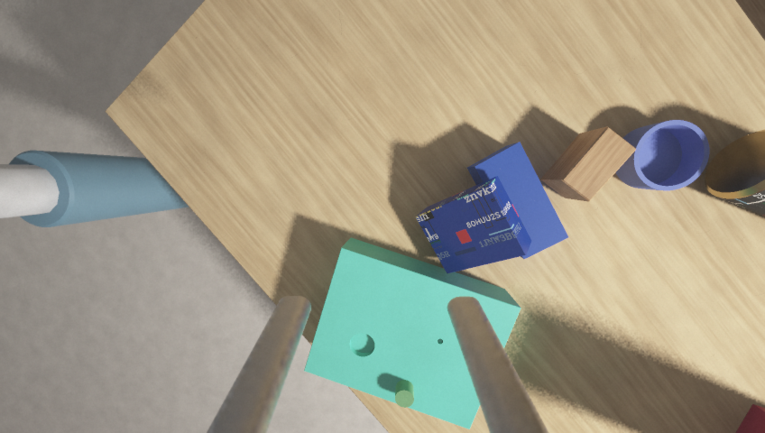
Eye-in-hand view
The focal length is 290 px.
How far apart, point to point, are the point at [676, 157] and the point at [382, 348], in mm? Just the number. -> 348
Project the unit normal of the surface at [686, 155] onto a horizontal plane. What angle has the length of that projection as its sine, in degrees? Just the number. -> 88
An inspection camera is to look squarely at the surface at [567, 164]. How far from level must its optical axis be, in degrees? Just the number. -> 1
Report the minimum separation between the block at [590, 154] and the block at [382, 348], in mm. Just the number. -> 116
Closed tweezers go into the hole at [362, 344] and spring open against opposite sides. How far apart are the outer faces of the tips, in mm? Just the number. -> 26
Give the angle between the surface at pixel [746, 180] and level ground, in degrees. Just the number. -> 90
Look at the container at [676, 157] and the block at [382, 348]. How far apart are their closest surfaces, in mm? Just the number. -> 162
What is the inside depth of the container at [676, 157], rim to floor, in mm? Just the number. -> 22
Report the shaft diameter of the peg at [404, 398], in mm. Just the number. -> 19
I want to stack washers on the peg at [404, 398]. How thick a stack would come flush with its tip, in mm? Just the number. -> 15
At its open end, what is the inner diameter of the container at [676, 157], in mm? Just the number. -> 55
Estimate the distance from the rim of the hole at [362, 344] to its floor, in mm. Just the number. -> 7
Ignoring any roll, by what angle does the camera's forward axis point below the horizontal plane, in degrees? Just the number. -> 81
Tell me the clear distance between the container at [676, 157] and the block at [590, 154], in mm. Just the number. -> 9
